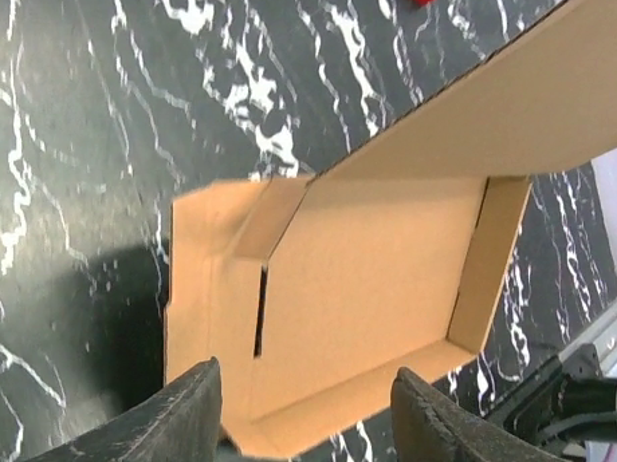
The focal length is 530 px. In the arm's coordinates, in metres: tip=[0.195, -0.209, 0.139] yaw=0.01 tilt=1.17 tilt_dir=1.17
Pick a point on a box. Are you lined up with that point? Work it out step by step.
Box: pixel (323, 283)
Spot straight below the gripper: (120, 377)
Gap right in the picture ~ 0.091 m
Gap up in the picture ~ 0.050 m
Picture right, in the arm's axes = (cos(yaw), sin(yaw)) = (cos(0.01), sin(0.01)) = (1.000, 0.010)
Picture up, in the arm's axes = (-sin(yaw), cos(yaw)) = (-0.010, 1.000)
Move = gap right * picture right + gap up * picture up = 0.091 * (1.000, 0.010) + 0.050 * (-0.010, 1.000) = (0.090, 0.051) m
Target = tip + move = (0.195, -0.209) + (0.090, 0.051) = (0.285, -0.158) m
Distance to move = sqrt(0.090**2 + 0.051**2) = 0.103 m
Lined up (within 0.02 m)? 0.103 >= 0.02, so no
